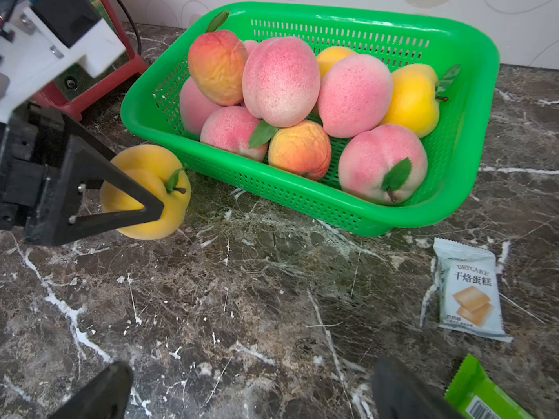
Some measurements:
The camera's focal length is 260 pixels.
Distance from the fingertips to the green packet at (498, 416): 8.8 inches.
The distance separating the white snack packet at (468, 290) from the fingertips is 9.6 inches.
